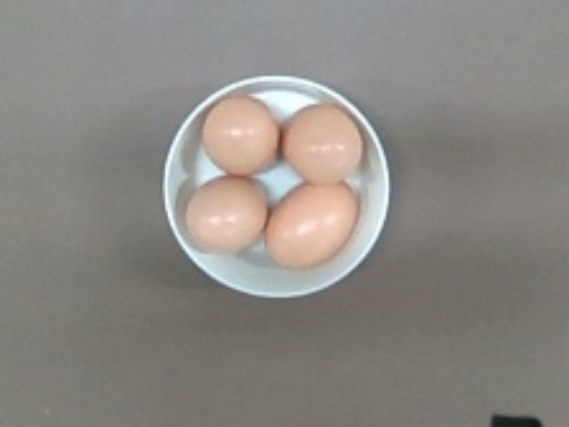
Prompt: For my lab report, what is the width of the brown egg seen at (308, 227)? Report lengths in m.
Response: approx. 0.046m

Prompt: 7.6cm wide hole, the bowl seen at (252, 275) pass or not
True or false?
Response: false

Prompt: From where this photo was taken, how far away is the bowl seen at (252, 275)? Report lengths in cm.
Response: approx. 52.8cm

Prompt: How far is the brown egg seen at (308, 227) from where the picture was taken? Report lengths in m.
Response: approx. 0.519m

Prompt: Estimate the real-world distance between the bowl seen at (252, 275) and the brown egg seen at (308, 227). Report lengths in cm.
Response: approx. 4.1cm

